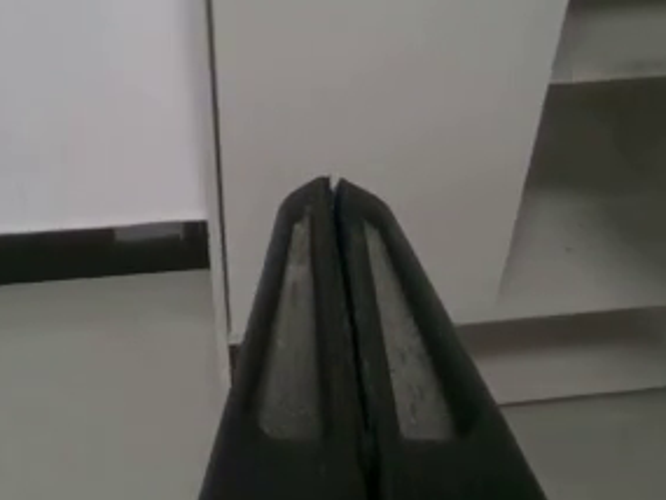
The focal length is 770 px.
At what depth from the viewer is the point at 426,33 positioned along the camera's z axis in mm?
474

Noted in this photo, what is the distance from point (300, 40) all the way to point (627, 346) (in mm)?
501

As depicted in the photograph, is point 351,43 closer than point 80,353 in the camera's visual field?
Yes

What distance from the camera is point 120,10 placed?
0.67 metres

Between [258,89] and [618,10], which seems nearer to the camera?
[258,89]

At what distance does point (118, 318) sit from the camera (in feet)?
2.53

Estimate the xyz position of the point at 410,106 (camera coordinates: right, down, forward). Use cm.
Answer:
(4.9, -9.4, 50.3)

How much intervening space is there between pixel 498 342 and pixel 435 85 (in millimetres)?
349

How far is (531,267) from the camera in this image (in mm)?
697

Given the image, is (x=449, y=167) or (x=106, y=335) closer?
(x=449, y=167)

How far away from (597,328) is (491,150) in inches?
12.88

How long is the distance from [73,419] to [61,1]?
38.0 cm

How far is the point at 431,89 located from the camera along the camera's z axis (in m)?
0.50

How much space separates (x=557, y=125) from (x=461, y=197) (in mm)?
332

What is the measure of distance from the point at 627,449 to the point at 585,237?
198 mm

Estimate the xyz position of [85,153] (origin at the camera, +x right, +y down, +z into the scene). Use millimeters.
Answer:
(-248, -97, 740)

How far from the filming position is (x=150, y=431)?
68.8cm

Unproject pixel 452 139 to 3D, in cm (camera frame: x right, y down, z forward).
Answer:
(8.0, -7.6, 52.6)

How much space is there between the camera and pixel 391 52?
0.48 metres

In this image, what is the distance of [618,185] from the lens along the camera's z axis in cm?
78.8

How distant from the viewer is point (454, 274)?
606 millimetres
